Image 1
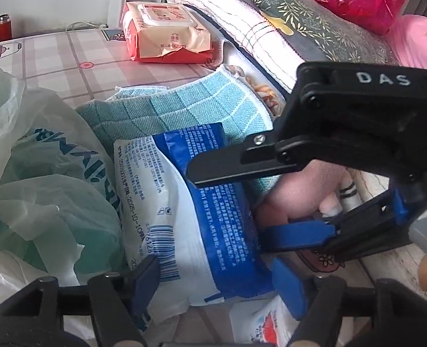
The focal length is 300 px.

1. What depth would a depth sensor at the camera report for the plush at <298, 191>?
22.5 cm.
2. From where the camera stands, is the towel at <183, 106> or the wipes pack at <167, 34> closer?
The towel.
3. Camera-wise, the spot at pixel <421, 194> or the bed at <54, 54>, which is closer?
The spot at pixel <421, 194>.
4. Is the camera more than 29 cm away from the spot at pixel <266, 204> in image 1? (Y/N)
N.
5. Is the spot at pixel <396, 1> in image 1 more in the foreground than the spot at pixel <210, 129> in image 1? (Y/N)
N.
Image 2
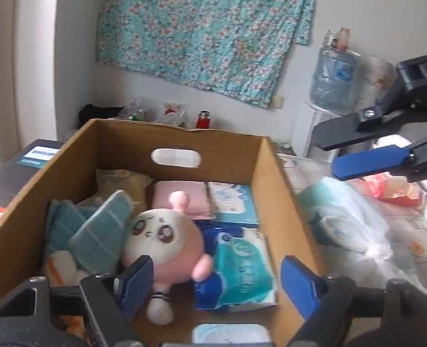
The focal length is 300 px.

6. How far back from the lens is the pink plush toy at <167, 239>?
29.8 cm.
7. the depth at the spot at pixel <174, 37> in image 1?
39.1 cm.
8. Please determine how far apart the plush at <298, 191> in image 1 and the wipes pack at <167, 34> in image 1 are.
29.3 cm.
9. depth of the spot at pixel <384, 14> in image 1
55.8 cm.
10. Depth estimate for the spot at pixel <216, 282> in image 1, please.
16.8 cm.
